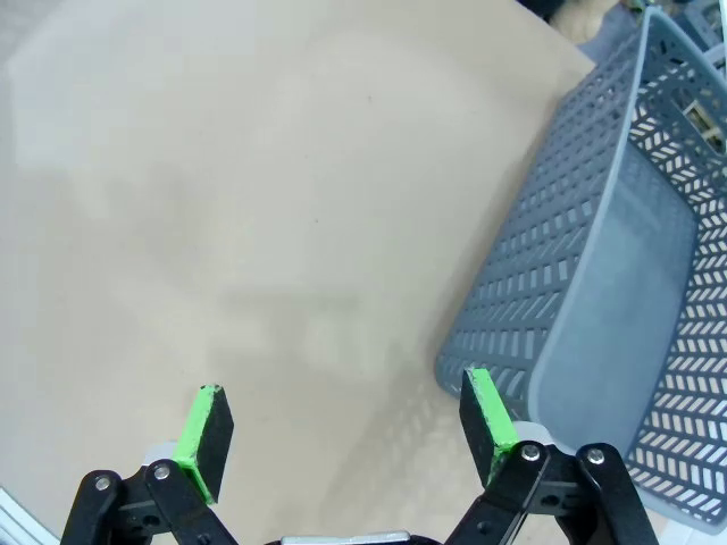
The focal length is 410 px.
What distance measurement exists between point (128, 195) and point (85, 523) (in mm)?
220

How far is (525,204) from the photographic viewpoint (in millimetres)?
257

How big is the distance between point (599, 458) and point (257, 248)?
0.21 metres

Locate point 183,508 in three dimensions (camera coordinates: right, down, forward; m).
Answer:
(-0.039, 0.048, 0.074)

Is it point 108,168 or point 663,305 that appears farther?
point 663,305

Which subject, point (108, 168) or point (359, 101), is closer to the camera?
point (108, 168)

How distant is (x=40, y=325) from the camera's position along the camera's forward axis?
0.21m

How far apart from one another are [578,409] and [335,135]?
0.27m

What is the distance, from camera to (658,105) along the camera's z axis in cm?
26.0

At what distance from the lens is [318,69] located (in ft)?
0.88

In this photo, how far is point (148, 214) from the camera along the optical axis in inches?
9.24

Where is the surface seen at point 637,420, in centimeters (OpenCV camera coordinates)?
(23.4, 11.8, 28.4)

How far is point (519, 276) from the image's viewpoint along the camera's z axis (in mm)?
203

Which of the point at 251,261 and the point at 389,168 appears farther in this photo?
the point at 389,168

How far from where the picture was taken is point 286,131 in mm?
258

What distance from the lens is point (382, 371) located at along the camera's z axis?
252mm

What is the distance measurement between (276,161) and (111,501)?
22.1 centimetres
